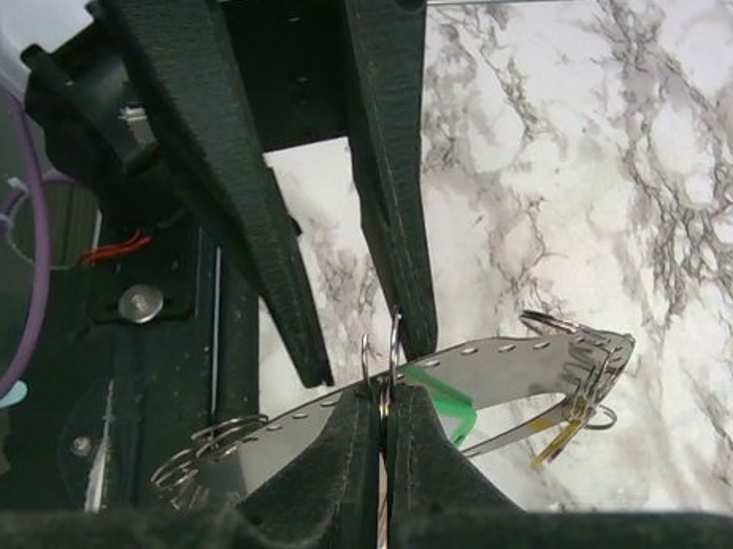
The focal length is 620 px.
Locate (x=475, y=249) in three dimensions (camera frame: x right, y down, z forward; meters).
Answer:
(0.081, -0.018, 0.463)

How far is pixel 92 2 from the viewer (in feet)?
1.225

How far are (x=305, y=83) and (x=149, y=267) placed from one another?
1.035 feet

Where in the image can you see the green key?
(448,405)

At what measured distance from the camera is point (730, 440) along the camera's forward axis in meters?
0.374

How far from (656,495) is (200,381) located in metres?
0.298

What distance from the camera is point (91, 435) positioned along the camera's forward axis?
39.5 centimetres

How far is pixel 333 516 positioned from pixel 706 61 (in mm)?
635

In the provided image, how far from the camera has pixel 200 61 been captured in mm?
127

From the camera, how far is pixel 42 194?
368 millimetres

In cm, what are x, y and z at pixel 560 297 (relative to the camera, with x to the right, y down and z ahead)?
(14.0, 1.6, 43.7)

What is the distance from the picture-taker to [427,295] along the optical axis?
0.142 m

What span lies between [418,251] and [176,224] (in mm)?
363

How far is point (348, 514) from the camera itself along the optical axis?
0.240ft

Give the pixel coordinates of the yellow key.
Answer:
(560, 437)

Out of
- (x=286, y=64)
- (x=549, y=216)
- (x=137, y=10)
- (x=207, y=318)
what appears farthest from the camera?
(x=549, y=216)

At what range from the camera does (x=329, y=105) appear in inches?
7.24

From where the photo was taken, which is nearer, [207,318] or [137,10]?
[137,10]

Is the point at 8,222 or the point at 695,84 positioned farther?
the point at 695,84
